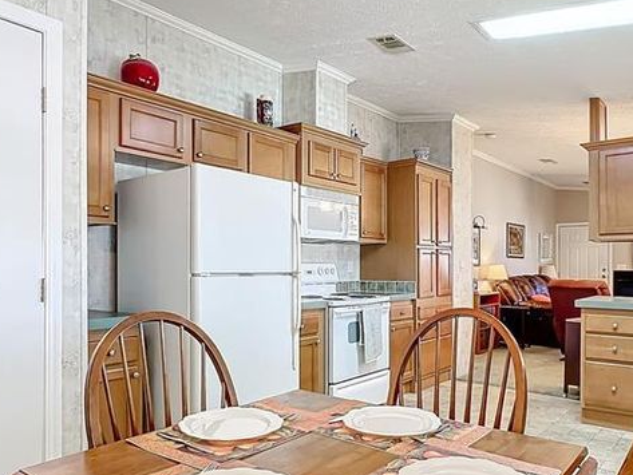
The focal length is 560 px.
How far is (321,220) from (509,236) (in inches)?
218

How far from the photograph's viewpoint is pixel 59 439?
7.20 ft

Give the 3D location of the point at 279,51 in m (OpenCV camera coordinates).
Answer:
(-0.26, -1.35, 4.23)

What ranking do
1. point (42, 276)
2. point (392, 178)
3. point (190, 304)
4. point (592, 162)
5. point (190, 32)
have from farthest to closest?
point (392, 178), point (592, 162), point (190, 32), point (190, 304), point (42, 276)

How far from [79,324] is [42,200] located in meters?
0.51

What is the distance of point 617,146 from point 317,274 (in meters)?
2.68

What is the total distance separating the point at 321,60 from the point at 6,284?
3017mm

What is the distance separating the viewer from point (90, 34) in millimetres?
3253

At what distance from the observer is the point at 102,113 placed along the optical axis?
2.97m

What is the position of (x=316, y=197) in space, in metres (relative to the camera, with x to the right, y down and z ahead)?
(0.02, -0.30, 4.39)

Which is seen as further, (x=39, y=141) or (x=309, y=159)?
(x=309, y=159)

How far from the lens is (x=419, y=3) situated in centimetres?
336

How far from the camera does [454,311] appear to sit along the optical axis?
6.59 ft

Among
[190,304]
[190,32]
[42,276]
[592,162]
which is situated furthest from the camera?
[592,162]

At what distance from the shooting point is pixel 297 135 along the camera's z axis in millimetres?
4243

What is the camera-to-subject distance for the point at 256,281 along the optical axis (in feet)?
10.6

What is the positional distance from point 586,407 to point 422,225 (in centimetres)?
214

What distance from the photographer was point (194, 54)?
3886mm

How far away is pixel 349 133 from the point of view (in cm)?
522

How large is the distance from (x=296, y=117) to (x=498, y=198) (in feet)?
16.7

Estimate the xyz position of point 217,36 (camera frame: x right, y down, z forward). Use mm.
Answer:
(-660, -1359, 3959)

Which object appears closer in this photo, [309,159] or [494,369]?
[309,159]

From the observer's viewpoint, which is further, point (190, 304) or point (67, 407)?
point (190, 304)
